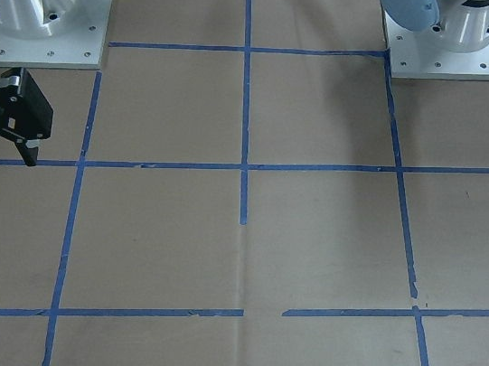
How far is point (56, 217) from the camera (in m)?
0.911
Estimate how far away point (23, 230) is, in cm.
90.1
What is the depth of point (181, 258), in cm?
89.3
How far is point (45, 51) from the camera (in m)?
1.051
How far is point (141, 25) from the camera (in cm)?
110.9
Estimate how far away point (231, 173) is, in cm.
95.9
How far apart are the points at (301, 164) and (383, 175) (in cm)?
12.9
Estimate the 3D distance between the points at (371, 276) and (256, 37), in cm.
48.5
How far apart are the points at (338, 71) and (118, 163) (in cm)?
40.0
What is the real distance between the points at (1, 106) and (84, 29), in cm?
65.4
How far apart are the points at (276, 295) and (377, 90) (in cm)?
40.9
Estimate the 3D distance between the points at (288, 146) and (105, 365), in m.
0.425
